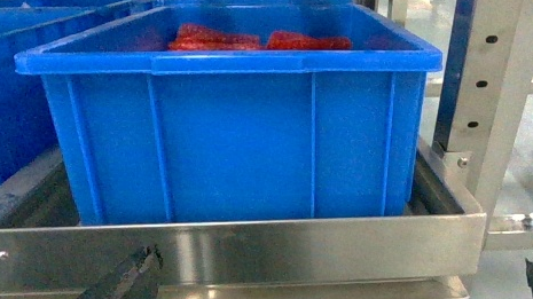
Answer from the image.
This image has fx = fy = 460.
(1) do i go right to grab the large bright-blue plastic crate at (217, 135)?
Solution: No.
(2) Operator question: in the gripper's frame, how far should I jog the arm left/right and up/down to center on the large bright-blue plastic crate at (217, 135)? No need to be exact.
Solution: Left by 8 cm, then down by 12 cm.
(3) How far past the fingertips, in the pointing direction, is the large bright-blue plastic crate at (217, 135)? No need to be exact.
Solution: 27 cm.
